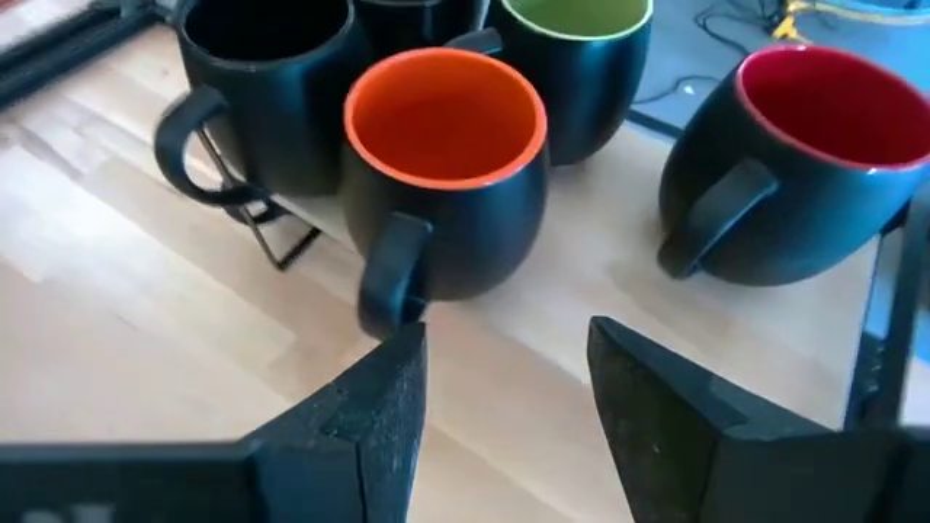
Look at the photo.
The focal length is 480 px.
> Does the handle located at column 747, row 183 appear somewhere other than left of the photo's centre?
Yes.
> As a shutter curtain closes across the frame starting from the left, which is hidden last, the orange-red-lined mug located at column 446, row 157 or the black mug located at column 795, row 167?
The black mug.
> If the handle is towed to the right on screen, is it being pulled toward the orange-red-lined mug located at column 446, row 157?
No.
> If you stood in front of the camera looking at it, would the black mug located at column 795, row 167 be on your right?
No.
